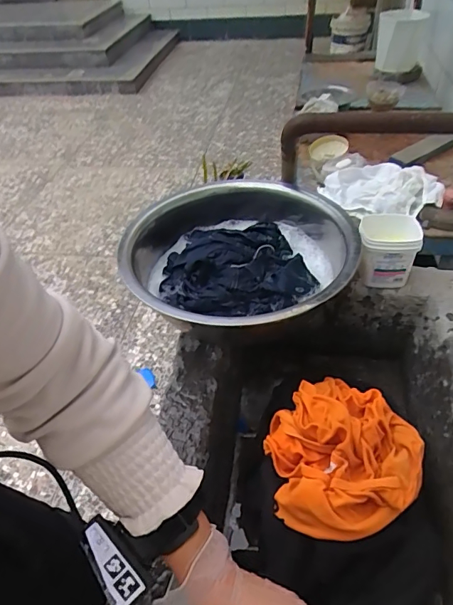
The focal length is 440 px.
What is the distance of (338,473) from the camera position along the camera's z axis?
0.498 metres

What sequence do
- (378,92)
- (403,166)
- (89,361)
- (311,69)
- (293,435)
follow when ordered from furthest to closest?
(311,69) > (378,92) > (403,166) > (293,435) > (89,361)

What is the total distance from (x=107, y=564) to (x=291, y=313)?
0.363 m

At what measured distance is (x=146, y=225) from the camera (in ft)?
2.273

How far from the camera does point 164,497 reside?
343mm

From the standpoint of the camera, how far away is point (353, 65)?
69.20 inches

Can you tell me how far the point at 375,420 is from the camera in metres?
0.510

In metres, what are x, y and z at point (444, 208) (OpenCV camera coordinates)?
(0.470, -0.204, 0.949)

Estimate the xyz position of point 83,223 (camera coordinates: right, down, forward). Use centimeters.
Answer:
(-75.5, -41.9, 231.6)

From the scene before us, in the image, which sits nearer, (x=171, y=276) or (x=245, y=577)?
(x=245, y=577)

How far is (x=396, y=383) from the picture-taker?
864mm

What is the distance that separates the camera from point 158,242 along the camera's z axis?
86.9 cm

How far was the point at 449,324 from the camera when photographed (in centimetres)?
70.5

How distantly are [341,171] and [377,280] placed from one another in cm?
42.1

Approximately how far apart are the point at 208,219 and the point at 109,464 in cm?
60.0

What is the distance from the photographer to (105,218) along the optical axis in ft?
7.711

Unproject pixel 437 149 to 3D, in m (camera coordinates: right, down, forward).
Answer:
(0.547, -0.395, 1.139)

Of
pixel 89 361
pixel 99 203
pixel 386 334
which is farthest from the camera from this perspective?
pixel 99 203

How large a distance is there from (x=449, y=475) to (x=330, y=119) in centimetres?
54.3

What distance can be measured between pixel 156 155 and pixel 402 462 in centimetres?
252.5

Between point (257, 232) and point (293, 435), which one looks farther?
point (257, 232)

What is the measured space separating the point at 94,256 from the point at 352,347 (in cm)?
152.8

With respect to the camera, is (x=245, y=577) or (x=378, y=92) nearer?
(x=245, y=577)
